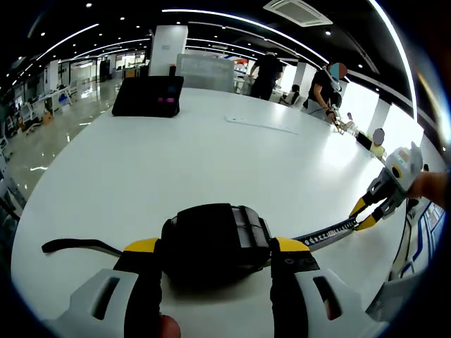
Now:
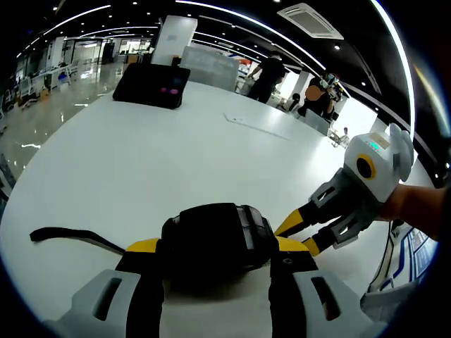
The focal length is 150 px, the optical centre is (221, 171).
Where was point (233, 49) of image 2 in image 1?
[228, 50]
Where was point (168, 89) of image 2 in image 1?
[164, 98]
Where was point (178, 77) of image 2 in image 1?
[172, 86]
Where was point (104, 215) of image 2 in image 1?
[109, 226]
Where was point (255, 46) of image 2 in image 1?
[249, 44]
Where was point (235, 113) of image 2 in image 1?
[235, 113]
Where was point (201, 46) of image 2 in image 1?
[196, 51]
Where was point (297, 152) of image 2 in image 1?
[304, 144]
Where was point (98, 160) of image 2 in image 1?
[102, 175]
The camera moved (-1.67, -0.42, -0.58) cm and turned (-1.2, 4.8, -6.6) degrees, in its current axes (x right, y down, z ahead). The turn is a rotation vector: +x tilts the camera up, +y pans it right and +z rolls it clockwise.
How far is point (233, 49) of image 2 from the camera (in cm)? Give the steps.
Match in image 1: (228, 50)
Lens distortion: too large to triangulate
Estimated depth ≈ 468.9 cm
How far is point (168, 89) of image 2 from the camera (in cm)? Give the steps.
Match in image 1: (164, 98)
Lens distortion: too large to triangulate
Estimated depth ≈ 38.5 cm
